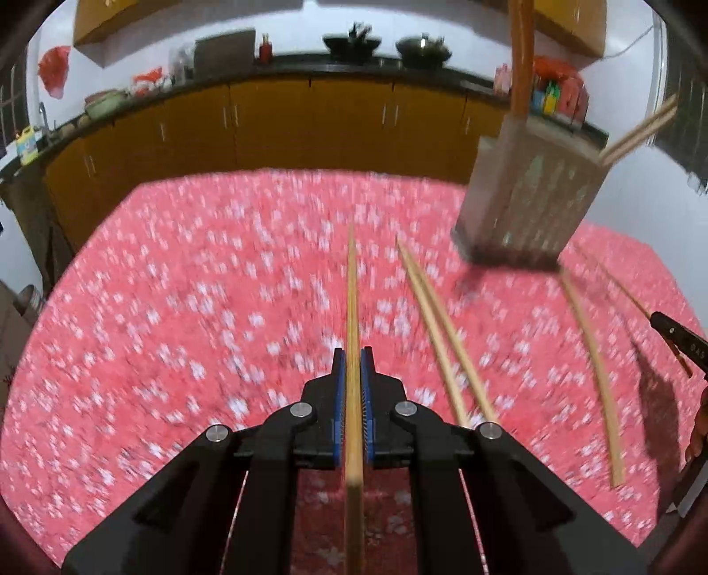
The grey slotted holder at (526, 194) vs pixel (128, 239), which is nearer the lens?
a. the grey slotted holder at (526, 194) b. pixel (128, 239)
a
From where this photo was taken, how far away is the pink flowered tablecloth at (177, 309)?
a. 37.8 centimeters b. 8.4 centimeters c. 17.8 centimeters
c
For this image, is pixel (356, 178) less than 10 centimeters away from the camera?
a. No b. Yes
a
